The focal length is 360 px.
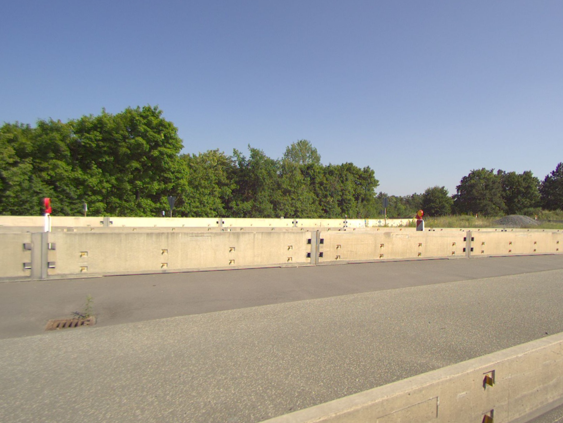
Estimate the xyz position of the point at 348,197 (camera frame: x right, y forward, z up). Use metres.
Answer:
(10.09, 52.80, 1.98)

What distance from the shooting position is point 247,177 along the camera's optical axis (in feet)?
118

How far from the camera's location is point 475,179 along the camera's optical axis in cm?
7306

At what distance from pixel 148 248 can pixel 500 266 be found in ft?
30.0

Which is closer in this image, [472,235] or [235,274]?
[235,274]

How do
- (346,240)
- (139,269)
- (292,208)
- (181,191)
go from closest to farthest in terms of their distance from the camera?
(139,269) → (346,240) → (181,191) → (292,208)

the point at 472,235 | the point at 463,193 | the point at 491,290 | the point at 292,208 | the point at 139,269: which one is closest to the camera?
the point at 491,290

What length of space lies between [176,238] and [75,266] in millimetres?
1930

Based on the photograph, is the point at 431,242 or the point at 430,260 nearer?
the point at 430,260

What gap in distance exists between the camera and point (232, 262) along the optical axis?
8468 millimetres

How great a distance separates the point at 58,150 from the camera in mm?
25607

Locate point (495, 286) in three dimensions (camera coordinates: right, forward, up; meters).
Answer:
(4.35, 6.97, -1.45)

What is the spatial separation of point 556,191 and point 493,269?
8314 centimetres

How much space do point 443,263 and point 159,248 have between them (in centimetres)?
735

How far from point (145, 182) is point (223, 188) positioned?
7.34 metres

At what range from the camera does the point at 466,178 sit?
74.5 meters

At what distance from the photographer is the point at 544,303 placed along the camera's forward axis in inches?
224

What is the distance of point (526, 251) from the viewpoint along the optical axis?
41.7 feet

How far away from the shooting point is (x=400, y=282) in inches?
282

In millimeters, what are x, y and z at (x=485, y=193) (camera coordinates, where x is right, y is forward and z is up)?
(42676, 72136, 3555)

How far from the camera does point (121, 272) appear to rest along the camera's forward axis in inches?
292

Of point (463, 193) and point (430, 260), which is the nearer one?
point (430, 260)

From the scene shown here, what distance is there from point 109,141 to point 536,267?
26.4m
